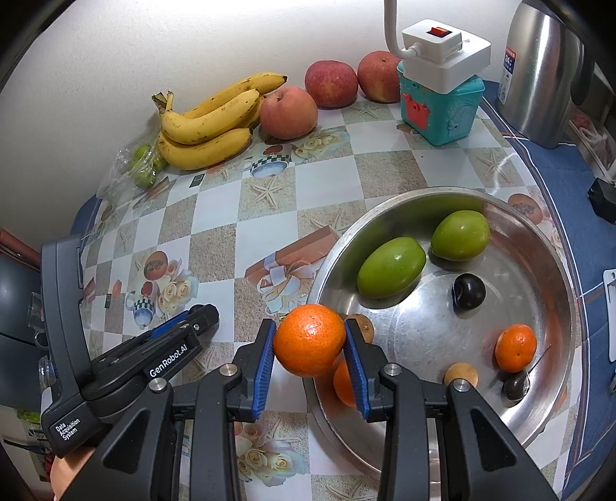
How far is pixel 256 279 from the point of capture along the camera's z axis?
0.700 feet

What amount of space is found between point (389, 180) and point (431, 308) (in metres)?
0.127

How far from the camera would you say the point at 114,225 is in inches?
13.07

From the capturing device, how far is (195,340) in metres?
0.130

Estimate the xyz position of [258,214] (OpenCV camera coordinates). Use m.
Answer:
(-0.049, -0.053, 0.237)

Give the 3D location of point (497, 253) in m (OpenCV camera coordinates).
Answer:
(0.168, -0.010, 0.158)

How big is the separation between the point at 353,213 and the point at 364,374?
0.531 feet

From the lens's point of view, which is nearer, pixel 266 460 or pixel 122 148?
pixel 266 460

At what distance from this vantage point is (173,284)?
0.242 metres

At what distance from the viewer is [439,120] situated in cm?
17.9

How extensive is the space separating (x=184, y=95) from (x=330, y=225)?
361 mm

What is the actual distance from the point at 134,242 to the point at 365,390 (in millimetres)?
371

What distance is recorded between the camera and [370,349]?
0.091 metres

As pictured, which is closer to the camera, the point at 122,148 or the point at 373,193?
the point at 373,193

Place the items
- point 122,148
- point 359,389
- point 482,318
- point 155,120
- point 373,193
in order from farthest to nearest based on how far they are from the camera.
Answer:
point 122,148, point 155,120, point 373,193, point 482,318, point 359,389

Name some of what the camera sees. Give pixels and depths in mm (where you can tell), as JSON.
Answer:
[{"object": "red switch", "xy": [439, 31]}, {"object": "bright orange round mandarin", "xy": [310, 339], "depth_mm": 95}, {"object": "tan round fruit", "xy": [461, 373], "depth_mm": 125}, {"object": "smaller orange mandarin", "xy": [515, 348]}, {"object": "brushed-steel kettle", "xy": [539, 73]}]

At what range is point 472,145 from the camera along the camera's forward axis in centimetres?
20.2

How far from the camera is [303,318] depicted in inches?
4.02
